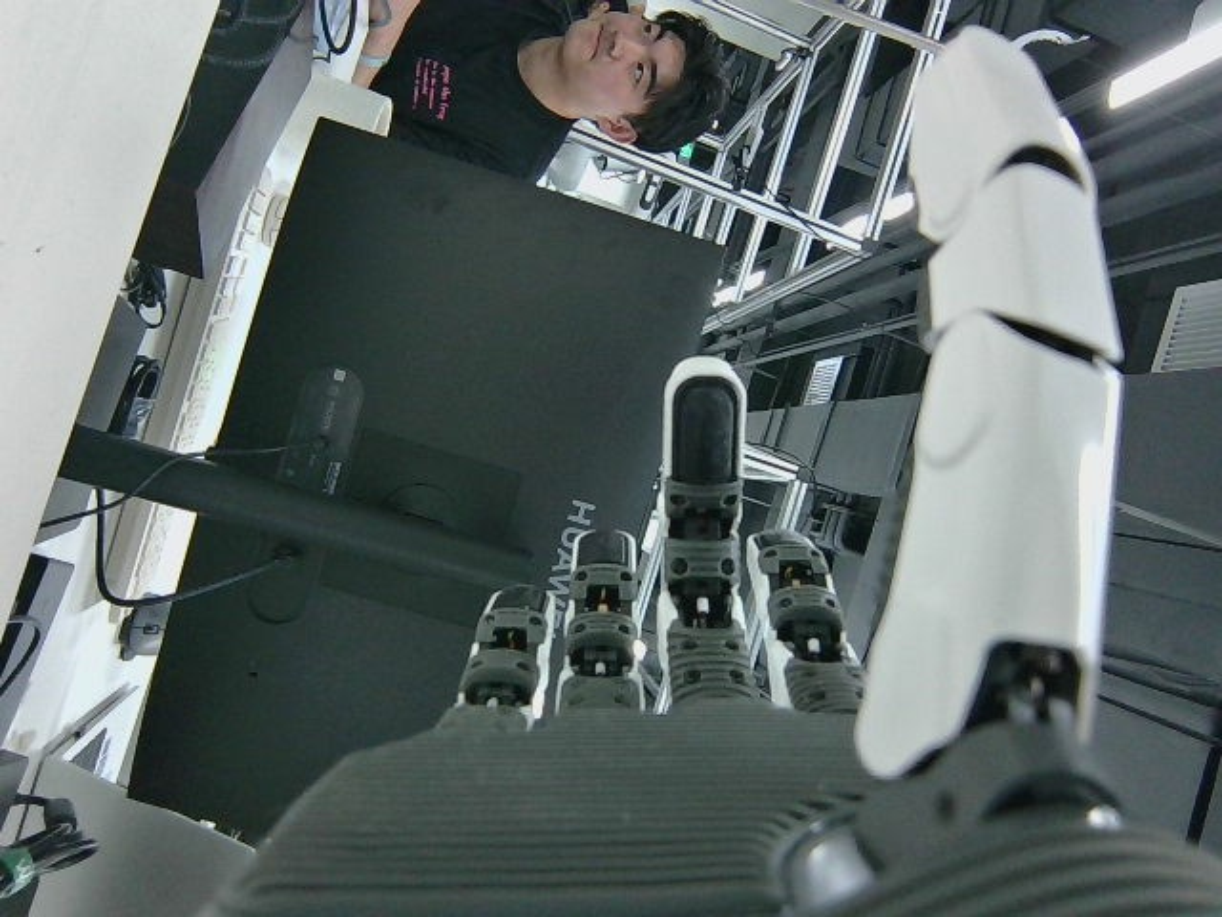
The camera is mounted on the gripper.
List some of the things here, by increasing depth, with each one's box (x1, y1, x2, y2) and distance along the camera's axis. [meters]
black cable: [120, 262, 168, 329]; 0.650 m
black computer monitor: [130, 122, 720, 837]; 0.650 m

